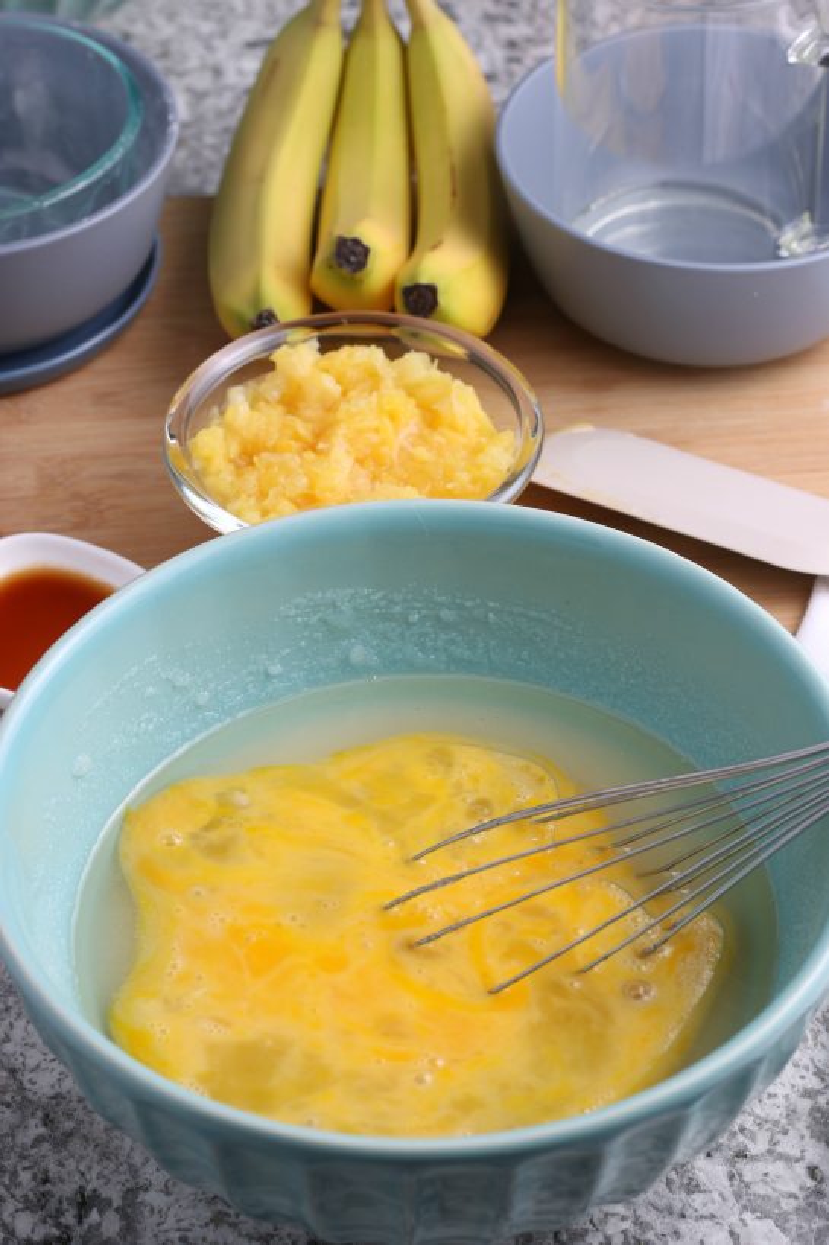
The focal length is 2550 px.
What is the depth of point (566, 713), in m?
0.691
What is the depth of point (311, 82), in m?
0.903
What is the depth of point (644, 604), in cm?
67.1
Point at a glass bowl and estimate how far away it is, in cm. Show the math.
Location: (329, 337)
Endpoints: (171, 407), (524, 379)
Size in pixels = sqrt((524 - 171)**2 + (407 - 379)**2) = 354 px
Physical size ~ 11.4 cm
Depth = focal length * physical size / size in pixels = 2550 * 11.4 / 354 = 82.1 cm
